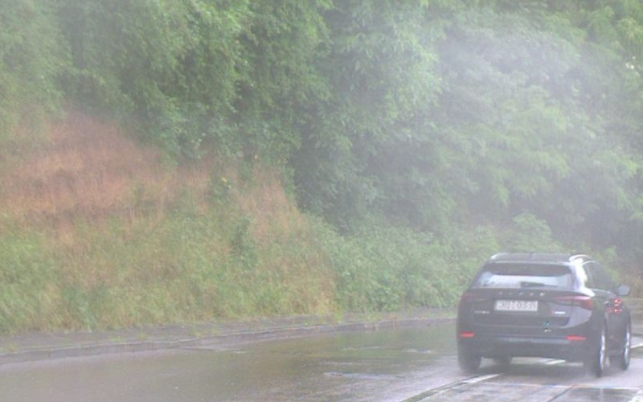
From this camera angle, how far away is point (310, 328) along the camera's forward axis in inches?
1705

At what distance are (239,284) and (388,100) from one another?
9230 mm

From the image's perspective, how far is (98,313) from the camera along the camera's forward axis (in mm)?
38175

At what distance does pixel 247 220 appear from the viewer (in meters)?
47.3

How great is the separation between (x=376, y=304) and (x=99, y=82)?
1117cm

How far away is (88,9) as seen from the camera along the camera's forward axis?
42476 mm

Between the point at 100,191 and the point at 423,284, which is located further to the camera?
the point at 423,284

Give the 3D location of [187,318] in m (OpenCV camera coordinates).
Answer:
(-2.03, 1.77, 41.72)

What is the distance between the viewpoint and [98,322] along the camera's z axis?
38.0 m

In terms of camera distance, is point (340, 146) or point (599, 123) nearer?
point (340, 146)

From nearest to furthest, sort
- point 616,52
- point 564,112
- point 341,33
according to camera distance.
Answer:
point 341,33, point 564,112, point 616,52

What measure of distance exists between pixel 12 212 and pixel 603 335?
8982 millimetres

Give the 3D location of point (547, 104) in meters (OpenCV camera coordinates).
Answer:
(5.30, -2.24, 64.71)

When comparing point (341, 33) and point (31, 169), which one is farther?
point (341, 33)

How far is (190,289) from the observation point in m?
42.4

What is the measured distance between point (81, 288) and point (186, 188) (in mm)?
6665

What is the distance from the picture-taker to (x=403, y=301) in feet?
174

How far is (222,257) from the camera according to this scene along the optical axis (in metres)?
44.2

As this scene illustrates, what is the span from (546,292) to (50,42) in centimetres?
1048

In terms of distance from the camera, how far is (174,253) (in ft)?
140

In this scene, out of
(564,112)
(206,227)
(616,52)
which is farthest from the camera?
(616,52)

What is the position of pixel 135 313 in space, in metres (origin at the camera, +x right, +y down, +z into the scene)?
(-2.69, 1.62, 39.72)

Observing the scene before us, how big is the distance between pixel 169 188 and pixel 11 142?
23.0 feet
